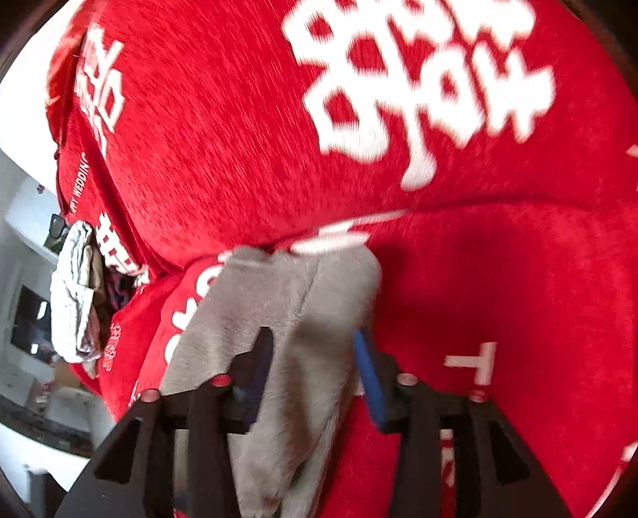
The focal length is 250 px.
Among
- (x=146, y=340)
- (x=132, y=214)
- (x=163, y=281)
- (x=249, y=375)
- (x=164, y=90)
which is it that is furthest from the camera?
(x=163, y=281)

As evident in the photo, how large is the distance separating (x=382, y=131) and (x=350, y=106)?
0.029 metres

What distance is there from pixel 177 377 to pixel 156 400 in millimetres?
166

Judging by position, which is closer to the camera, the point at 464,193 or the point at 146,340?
the point at 464,193

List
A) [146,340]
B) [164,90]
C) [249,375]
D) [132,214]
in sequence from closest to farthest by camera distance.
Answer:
[249,375]
[164,90]
[132,214]
[146,340]

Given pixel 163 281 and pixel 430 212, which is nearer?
pixel 430 212

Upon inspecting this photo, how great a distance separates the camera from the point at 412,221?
0.745 ft

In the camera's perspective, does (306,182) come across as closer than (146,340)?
Yes

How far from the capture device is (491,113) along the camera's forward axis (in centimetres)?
10.7

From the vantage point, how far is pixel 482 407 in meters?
0.058

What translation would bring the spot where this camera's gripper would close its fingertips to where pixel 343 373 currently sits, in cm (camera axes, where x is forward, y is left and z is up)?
(3.1, -2.0, -3.3)

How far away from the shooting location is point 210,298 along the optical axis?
253mm

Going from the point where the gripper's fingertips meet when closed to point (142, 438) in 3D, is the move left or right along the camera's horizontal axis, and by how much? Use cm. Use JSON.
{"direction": "left", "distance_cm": 4.9}

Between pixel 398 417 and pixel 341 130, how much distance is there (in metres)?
0.179

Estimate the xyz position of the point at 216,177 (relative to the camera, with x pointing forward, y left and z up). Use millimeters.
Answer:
(233, 102, 100)

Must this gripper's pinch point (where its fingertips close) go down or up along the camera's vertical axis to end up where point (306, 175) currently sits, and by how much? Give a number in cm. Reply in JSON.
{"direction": "up", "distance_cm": 12.2}

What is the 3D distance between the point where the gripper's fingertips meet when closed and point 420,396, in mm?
71

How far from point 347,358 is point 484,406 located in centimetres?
11.2

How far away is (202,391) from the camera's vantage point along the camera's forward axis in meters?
0.068

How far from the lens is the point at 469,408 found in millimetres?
60

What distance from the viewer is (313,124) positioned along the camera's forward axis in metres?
0.163

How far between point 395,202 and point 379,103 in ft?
0.339

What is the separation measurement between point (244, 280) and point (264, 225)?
0.071 m

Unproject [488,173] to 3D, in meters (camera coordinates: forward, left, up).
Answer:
(0.151, -0.142, 0.081)

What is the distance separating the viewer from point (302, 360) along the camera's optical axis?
170mm

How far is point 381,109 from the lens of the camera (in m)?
0.137

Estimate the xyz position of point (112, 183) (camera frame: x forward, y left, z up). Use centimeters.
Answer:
(37.0, 42.9, 19.0)
